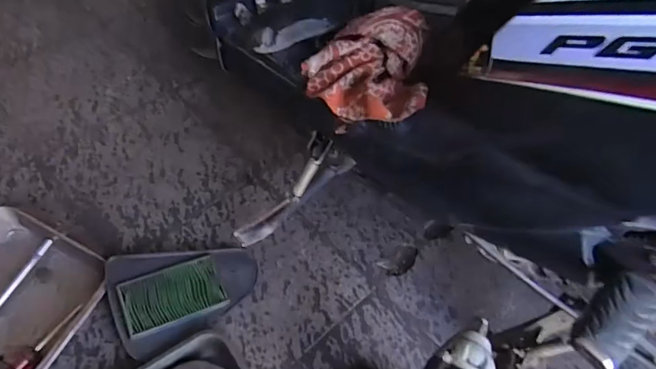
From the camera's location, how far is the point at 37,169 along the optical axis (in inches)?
29.13

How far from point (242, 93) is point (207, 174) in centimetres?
19.5

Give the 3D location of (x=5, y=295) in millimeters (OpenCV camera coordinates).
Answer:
(-490, 168, 594)

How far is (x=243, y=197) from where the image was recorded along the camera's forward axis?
778mm

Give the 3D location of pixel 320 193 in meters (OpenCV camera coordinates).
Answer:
(-0.018, 0.018, 0.803)

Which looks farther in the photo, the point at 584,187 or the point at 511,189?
the point at 511,189

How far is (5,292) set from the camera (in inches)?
23.44

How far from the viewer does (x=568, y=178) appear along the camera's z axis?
36.1 centimetres

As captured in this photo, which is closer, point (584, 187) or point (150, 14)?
point (584, 187)

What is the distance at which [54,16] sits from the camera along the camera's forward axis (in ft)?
3.259

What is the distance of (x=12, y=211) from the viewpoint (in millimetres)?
639

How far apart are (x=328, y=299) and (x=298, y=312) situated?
52mm

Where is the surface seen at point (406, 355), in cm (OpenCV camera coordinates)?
(11.3, 25.5, 65.6)

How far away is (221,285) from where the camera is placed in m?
0.644

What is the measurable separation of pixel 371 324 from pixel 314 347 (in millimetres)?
99

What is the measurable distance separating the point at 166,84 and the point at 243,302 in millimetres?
531

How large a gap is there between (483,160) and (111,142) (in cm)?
68.9

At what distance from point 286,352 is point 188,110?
1.751 ft

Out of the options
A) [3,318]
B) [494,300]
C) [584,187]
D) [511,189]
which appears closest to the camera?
[584,187]

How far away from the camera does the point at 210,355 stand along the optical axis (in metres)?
0.599

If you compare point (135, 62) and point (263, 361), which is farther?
point (135, 62)

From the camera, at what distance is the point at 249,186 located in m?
0.793

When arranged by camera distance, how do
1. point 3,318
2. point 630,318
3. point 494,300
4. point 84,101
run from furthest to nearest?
1. point 84,101
2. point 494,300
3. point 3,318
4. point 630,318
